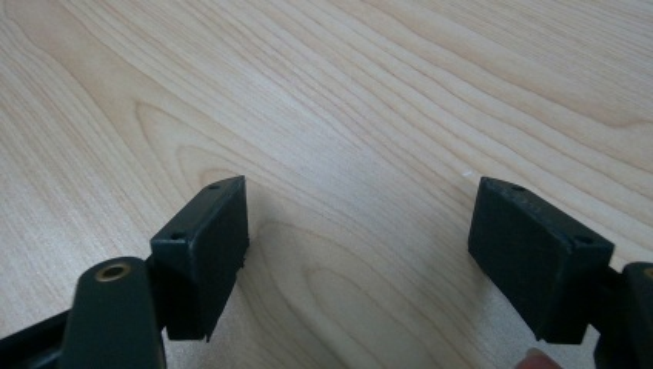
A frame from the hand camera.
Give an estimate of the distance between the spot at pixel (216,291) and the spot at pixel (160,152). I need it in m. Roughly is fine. 0.07
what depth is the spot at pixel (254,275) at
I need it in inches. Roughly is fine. 4
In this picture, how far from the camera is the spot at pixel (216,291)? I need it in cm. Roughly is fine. 7
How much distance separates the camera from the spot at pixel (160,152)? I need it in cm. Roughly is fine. 12
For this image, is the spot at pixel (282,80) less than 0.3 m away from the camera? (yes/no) Yes.
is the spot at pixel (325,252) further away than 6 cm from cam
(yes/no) Yes.
